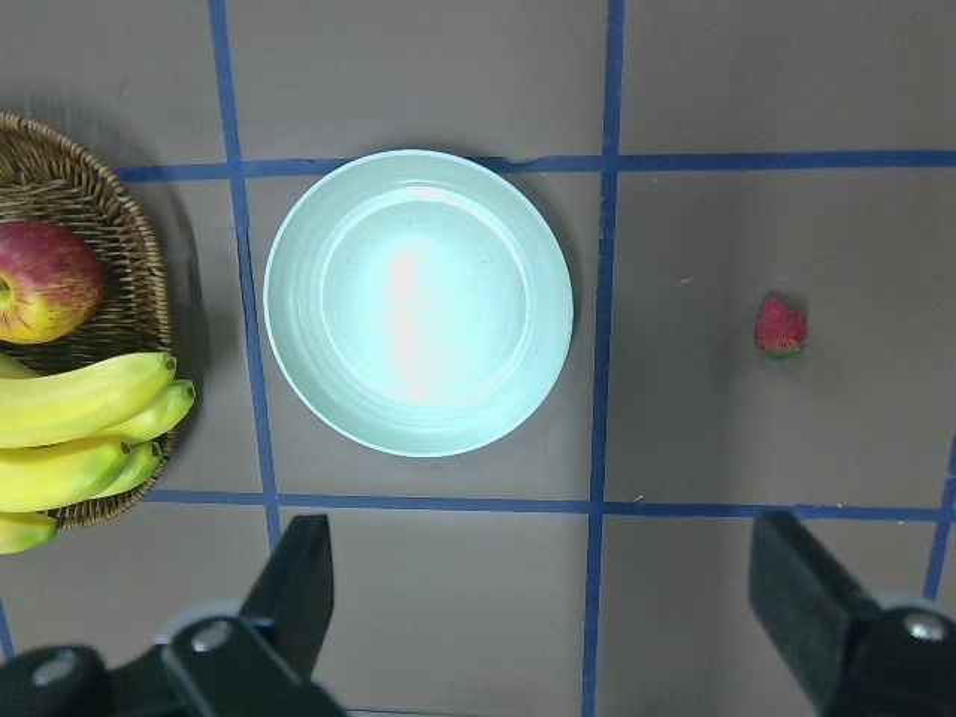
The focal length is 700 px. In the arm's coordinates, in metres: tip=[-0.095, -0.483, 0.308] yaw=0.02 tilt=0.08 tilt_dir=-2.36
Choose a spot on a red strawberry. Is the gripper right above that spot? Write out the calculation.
Red strawberry: at (781, 329)
Where the gripper would land: (546, 295)
Offset right in the picture ≈ 0.144 m
Offset up in the picture ≈ -0.020 m
Picture right, in the arm's axes = (cos(yaw), sin(yaw)) = (cos(0.02), sin(0.02)) = (1.000, 0.020)
Picture up, in the arm's axes = (-sin(yaw), cos(yaw)) = (-0.020, 1.000)
Move = offset right · picture right + offset up · picture up = 0.144 · (1.000, 0.020) + (-0.020) · (-0.020, 1.000) = (0.144, -0.017) m
Goal = tip + move = (-0.095, -0.483) + (0.144, -0.017) = (0.049, -0.500) m
Length of the move = √(0.144² + (-0.017)²) = 0.145 m
Lined up (within 0.02 m)? 0.145 ≥ 0.02, so no
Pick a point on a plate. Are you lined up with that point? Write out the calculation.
Plate: at (420, 302)
Where the gripper would land: (546, 295)
Offset right in the picture ≈ -0.082 m
Offset up in the picture ≈ -0.005 m
Picture right, in the arm's axes = (cos(yaw), sin(yaw)) = (cos(0.02), sin(0.02)) = (1.000, 0.020)
Picture up, in the arm's axes = (-sin(yaw), cos(yaw)) = (-0.020, 1.000)
Move = offset right · picture right + offset up · picture up = -0.082 · (1.000, 0.020) + (-0.005) · (-0.020, 1.000) = (-0.082, -0.007) m
Goal = tip + move = (-0.095, -0.483) + (-0.082, -0.007) = (-0.177, -0.490) m
Length of the move = √((-0.082)² + (-0.007)²) = 0.082 m
Lined up (within 0.02 m)? 0.082 ≥ 0.02, so no
